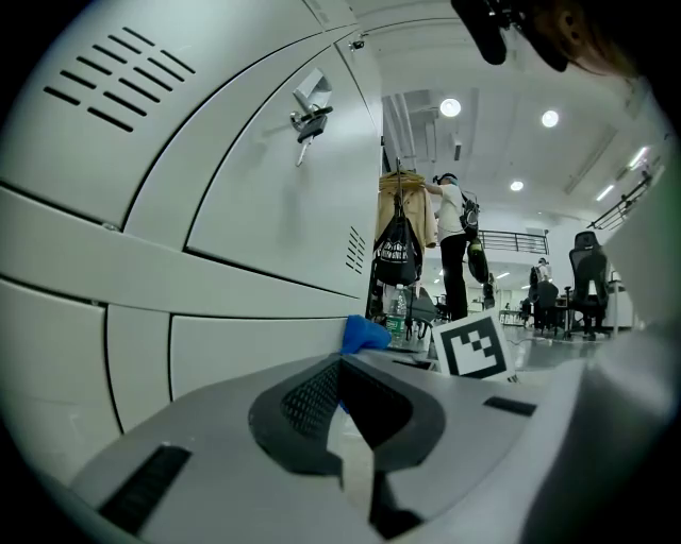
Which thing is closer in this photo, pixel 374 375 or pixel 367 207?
pixel 374 375

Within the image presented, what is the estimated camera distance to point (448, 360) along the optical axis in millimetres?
119

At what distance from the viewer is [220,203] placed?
74 mm

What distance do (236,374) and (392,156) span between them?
5707mm

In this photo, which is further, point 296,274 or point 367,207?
point 367,207

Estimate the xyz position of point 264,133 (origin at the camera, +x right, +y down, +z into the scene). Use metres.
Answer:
(-0.055, -0.104, 0.089)

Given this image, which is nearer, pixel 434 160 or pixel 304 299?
pixel 304 299

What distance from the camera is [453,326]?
5.13 inches

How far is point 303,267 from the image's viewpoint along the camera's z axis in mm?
144

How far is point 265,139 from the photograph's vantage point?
91mm

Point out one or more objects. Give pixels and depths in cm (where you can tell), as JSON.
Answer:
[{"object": "person", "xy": [453, 245]}, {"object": "cloth", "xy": [365, 332], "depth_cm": 21.1}]

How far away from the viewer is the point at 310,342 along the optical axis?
0.157 meters

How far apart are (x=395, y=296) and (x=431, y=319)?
0.526 metres

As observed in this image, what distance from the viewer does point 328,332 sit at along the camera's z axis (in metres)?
0.189

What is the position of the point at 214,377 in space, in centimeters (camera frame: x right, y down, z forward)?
(-7.4, 6.2, 7.2)

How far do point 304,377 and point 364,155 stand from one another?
0.352 meters

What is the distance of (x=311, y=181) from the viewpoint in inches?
5.59

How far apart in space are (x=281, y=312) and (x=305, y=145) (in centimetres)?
12.2
